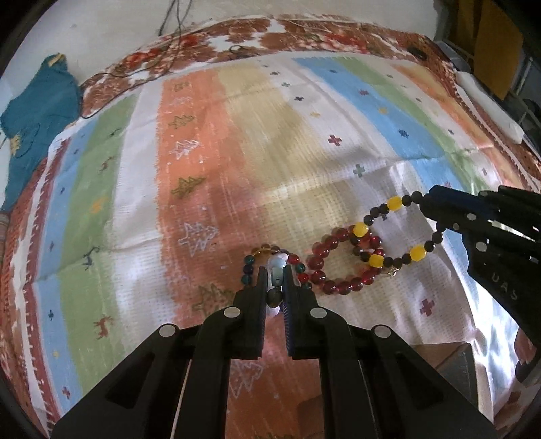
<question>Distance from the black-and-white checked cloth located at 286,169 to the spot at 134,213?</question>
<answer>can't see any black-and-white checked cloth</answer>
